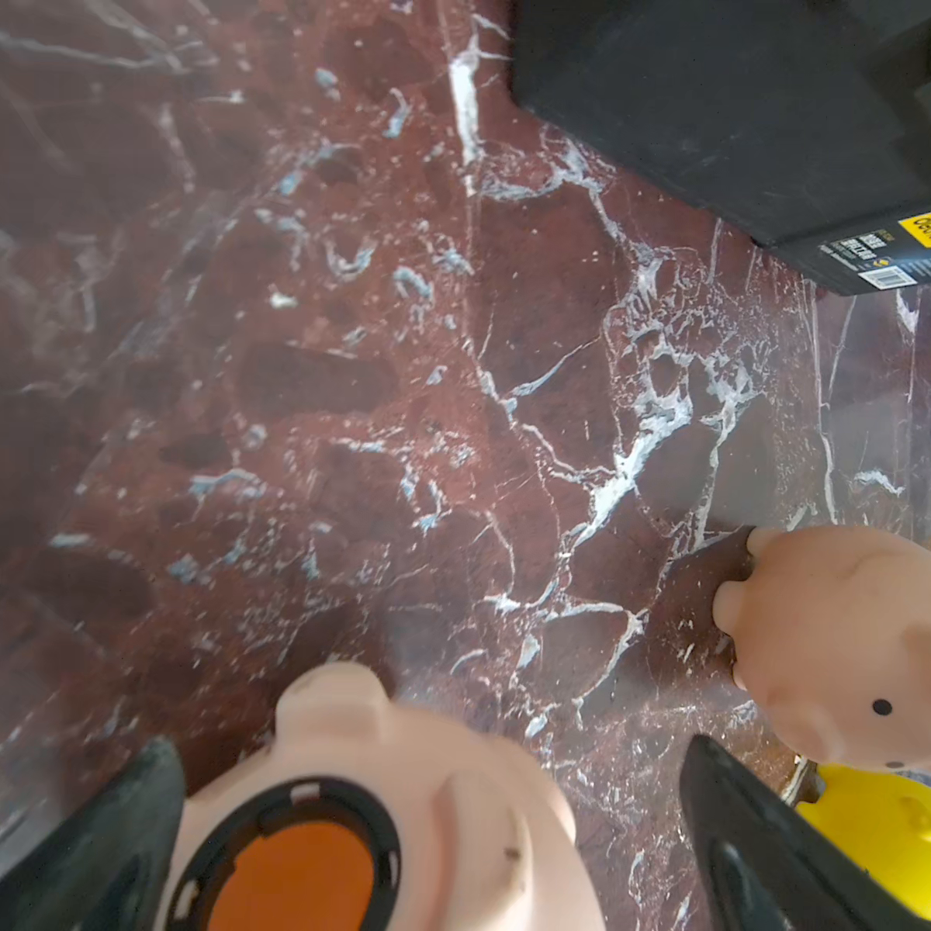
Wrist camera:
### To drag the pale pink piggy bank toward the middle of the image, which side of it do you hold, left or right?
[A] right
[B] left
B

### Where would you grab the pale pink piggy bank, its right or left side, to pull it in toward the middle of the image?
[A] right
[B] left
B

